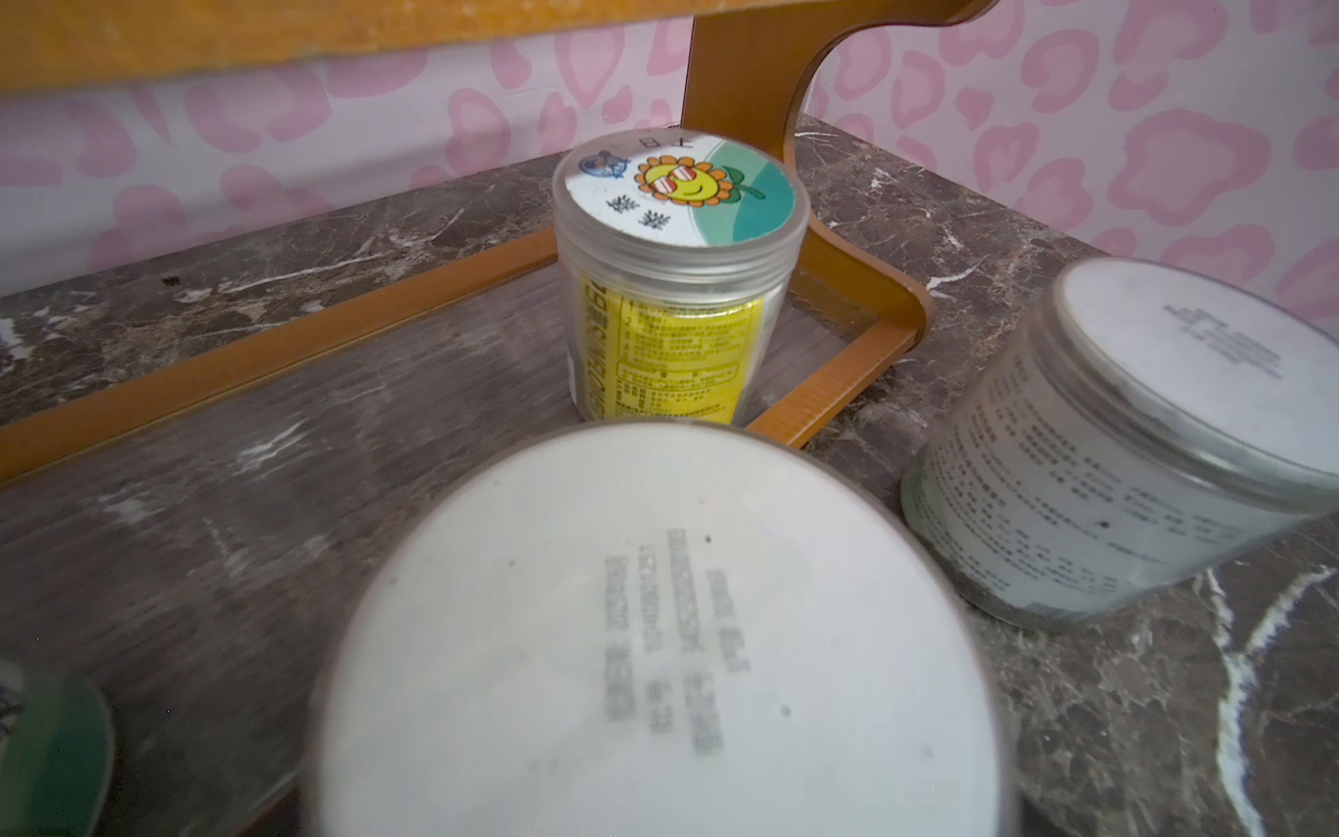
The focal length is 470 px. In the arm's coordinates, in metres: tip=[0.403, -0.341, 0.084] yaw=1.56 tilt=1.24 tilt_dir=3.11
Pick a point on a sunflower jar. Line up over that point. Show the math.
Sunflower jar: at (681, 213)
Going straight down, the gripper lands at: (640, 752)
Offset right in the picture ≈ 0.005 m
Offset up in the picture ≈ 0.106 m
Picture right, in the arm's axes = (cos(yaw), sin(yaw)) = (cos(1.56), sin(1.56)) = (0.011, 1.000)
Picture up, in the arm's axes = (-sin(yaw), cos(yaw)) = (-1.000, 0.011)
Move = offset right × picture right + offset up × picture up = 0.005 × (0.011, 1.000) + 0.106 × (-1.000, 0.011) = (-0.106, 0.006) m
Goal = tip + move = (0.403, -0.341) + (-0.106, 0.006) = (0.297, -0.335) m
Distance to move = √((-0.106)² + 0.006²) = 0.106 m
Lined up before the move (within 0.02 m)? 0.106 ≥ 0.02, so no
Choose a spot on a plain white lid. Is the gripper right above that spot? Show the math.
Plain white lid: at (467, 736)
Going straight down, the gripper lands at: (640, 752)
Offset right in the picture ≈ -0.024 m
Offset up in the picture ≈ -0.017 m, ignoring height (the point only appears above the landing spot because of the viewpoint)
Picture right, in the arm's axes = (cos(yaw), sin(yaw)) = (cos(1.56), sin(1.56)) = (0.011, 1.000)
Picture up, in the arm's axes = (-sin(yaw), cos(yaw)) = (-1.000, 0.011)
Move = offset right × picture right + offset up × picture up = -0.024 × (0.011, 1.000) + (-0.017) × (-1.000, 0.011) = (0.017, -0.024) m
Goal = tip + move = (0.403, -0.341) + (0.017, -0.024) = (0.420, -0.365) m
Distance to move = √(0.017² + (-0.024)²) = 0.029 m
Lined up (within 0.02 m)? 0.029 ≥ 0.02, so no
